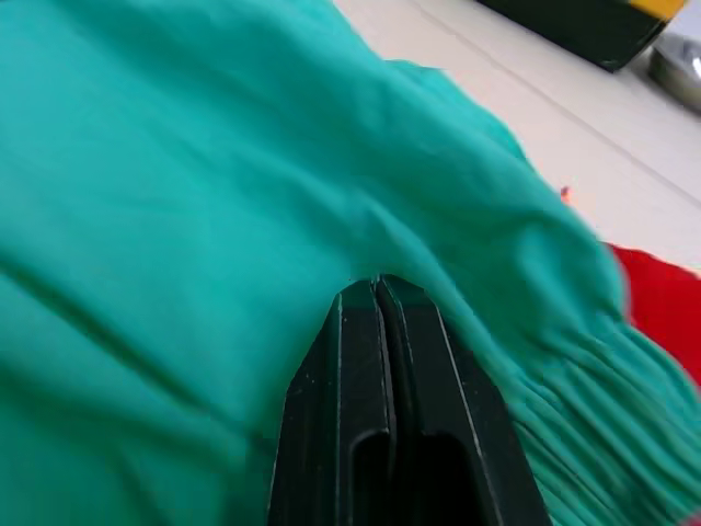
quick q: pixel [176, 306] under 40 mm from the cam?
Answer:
no
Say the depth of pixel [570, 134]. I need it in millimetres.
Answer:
approx. 267 mm
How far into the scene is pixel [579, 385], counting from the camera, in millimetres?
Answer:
approx. 87 mm
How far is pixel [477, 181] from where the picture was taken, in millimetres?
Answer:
approx. 101 mm
